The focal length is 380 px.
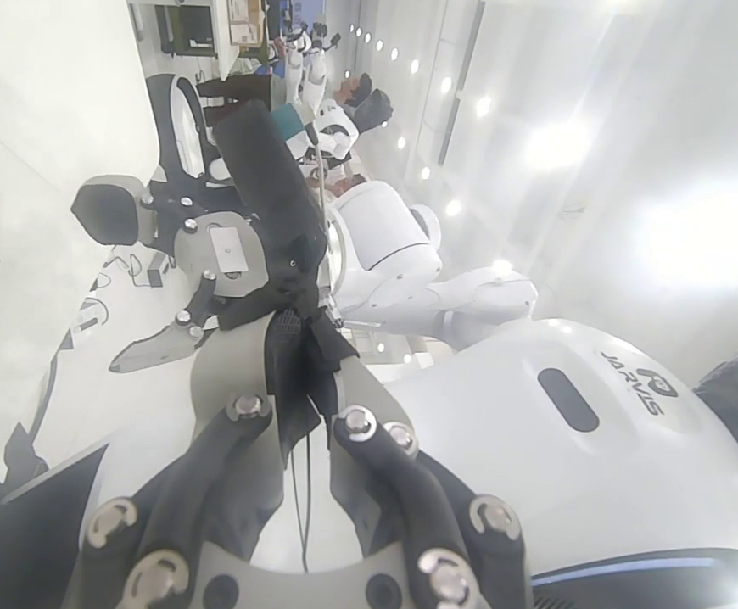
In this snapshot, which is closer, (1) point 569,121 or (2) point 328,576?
(2) point 328,576

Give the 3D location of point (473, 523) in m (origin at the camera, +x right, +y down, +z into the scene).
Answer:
(0.019, 0.042, 0.074)

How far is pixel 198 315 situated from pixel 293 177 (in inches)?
4.43

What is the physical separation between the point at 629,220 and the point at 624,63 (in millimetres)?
1397

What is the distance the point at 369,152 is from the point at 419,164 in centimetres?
94.1

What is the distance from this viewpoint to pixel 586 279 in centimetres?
444.1

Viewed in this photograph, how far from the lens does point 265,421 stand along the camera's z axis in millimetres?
87

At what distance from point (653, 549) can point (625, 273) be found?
4384 mm

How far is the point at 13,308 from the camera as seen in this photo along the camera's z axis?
263 millimetres

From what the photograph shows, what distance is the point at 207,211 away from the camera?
263 mm

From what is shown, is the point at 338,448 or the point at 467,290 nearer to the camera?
the point at 338,448

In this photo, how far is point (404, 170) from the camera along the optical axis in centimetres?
653.3

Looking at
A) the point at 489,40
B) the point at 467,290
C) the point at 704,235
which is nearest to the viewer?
the point at 467,290

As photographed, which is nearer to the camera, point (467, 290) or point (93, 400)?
point (467, 290)

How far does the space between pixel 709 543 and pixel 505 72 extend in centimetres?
578.4

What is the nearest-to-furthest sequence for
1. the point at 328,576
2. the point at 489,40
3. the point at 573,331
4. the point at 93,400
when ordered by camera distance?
the point at 328,576
the point at 573,331
the point at 93,400
the point at 489,40

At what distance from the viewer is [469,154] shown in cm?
570.1

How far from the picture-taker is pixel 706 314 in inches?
138.38

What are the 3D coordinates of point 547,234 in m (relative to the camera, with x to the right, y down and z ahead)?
(1.983, -0.780, 4.796)

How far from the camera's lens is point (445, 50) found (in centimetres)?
576.4

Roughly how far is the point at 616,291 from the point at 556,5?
9.934ft

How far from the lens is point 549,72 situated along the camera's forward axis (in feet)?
15.092

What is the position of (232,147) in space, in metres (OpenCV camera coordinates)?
(-0.070, -0.078, 0.185)
